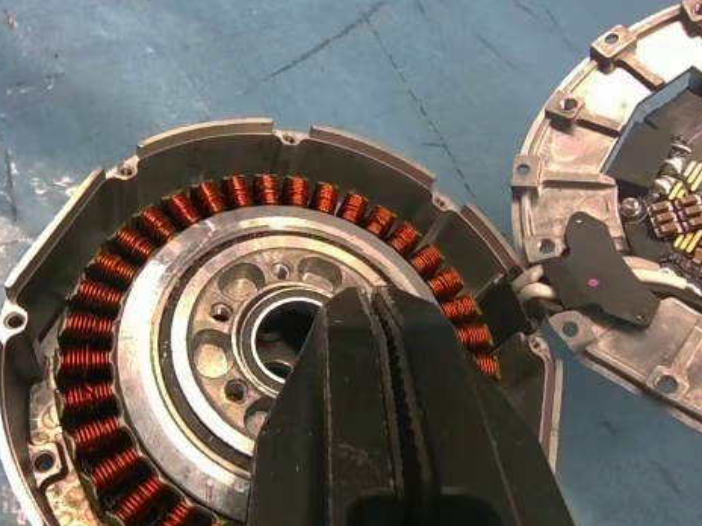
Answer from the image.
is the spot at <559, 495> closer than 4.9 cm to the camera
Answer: Nope
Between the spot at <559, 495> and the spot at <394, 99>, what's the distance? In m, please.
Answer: approx 0.146 m
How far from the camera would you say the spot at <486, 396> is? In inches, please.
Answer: Roughly 2.8 in from the viewpoint.
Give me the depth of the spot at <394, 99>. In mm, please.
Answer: I'd say 187 mm.
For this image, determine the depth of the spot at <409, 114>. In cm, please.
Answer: It's roughly 18.6 cm from the lens.
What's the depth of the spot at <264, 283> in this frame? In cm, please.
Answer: Around 10.9 cm.
